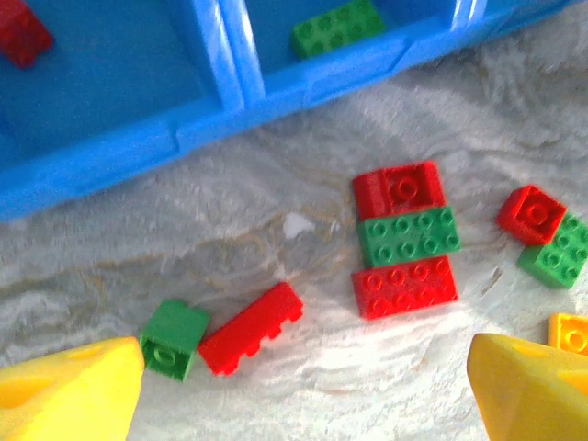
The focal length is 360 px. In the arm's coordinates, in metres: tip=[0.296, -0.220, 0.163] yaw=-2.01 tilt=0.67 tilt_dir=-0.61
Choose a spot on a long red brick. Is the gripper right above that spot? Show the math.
Long red brick: pixel (251, 326)
Where the gripper would land: (276, 325)
Gap right in the picture ≈ -0.015 m
Gap up in the picture ≈ -0.001 m
Picture right, in the arm's axes = (cos(yaw), sin(yaw)) = (cos(-2.01), sin(-2.01)) = (-0.425, -0.905)
Picture up, in the arm's axes = (-sin(yaw), cos(yaw)) = (0.905, -0.425)
Move = gap right × picture right + gap up × picture up = -0.015 × (-0.425, -0.905) + (-0.001) × (0.905, -0.425) = (0.005, 0.014) m
Goal = tip + move = (0.296, -0.220) + (0.005, 0.014) = (0.301, -0.206) m
Distance to move = √(0.005² + 0.014²) = 0.015 m
Lined up (within 0.02 m)? 0.015 < 0.02, so yes
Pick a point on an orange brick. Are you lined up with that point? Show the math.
Orange brick: pixel (571, 333)
Where the gripper would land: (276, 325)
Gap right in the picture ≈ 0.198 m
Gap up in the picture ≈ -0.008 m
Picture right, in the arm's axes = (cos(yaw), sin(yaw)) = (cos(-2.01), sin(-2.01)) = (-0.425, -0.905)
Picture up, in the arm's axes = (-sin(yaw), cos(yaw)) = (0.905, -0.425)
Move = gap right × picture right + gap up × picture up = 0.198 × (-0.425, -0.905) + (-0.008) × (0.905, -0.425) = (-0.091, -0.176) m
Goal = tip + move = (0.296, -0.220) + (-0.091, -0.176) = (0.205, -0.396) m
Distance to move = √((-0.091)² + (-0.176)²) = 0.198 m
Lined up (within 0.02 m)? 0.198 ≥ 0.02, so no
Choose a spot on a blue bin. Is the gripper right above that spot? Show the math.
Blue bin: pixel (276, 87)
Where the gripper would land: (276, 325)
Gap right in the picture ≈ -0.004 m
Gap up in the picture ≈ 0.133 m
Picture right, in the arm's axes = (cos(yaw), sin(yaw)) = (cos(-2.01), sin(-2.01)) = (-0.425, -0.905)
Picture up, in the arm's axes = (-sin(yaw), cos(yaw)) = (0.905, -0.425)
Move = gap right × picture right + gap up × picture up = -0.004 × (-0.425, -0.905) + 0.133 × (0.905, -0.425) = (0.122, -0.053) m
Goal = tip + move = (0.296, -0.220) + (0.122, -0.053) = (0.418, -0.273) m
Distance to move = √(0.122² + (-0.053)²) = 0.133 m
Lined up (within 0.02 m)? 0.133 ≥ 0.02, so no
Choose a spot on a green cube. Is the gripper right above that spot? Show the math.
Green cube: pixel (175, 338)
Where the gripper would land: (276, 325)
Gap right in the picture ≈ -0.057 m
Gap up in the picture ≈ -0.007 m
Picture right, in the arm's axes = (cos(yaw), sin(yaw)) = (cos(-2.01), sin(-2.01)) = (-0.425, -0.905)
Picture up, in the arm's axes = (-sin(yaw), cos(yaw)) = (0.905, -0.425)
Move = gap right × picture right + gap up × picture up = -0.057 × (-0.425, -0.905) + (-0.007) × (0.905, -0.425) = (0.018, 0.055) m
Goal = tip + move = (0.296, -0.220) + (0.018, 0.055) = (0.314, -0.165) m
Distance to move = √(0.018² + 0.055²) = 0.058 m
Lined up (within 0.02 m)? 0.058 ≥ 0.02, so no
